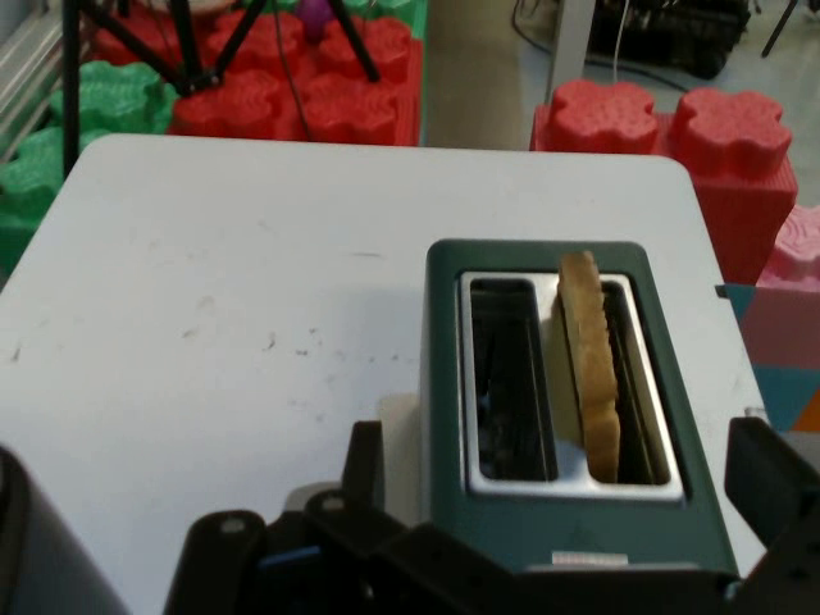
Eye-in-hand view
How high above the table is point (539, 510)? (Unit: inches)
6.3
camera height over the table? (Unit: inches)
17.8
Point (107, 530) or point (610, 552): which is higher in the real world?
point (610, 552)
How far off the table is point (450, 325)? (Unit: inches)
6.1
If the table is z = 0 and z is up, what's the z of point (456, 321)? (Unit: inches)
6.1
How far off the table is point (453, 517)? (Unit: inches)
6.2
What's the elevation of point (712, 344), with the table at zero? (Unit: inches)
0.0
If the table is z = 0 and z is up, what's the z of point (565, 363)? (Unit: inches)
6.2
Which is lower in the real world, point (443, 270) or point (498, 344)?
point (498, 344)
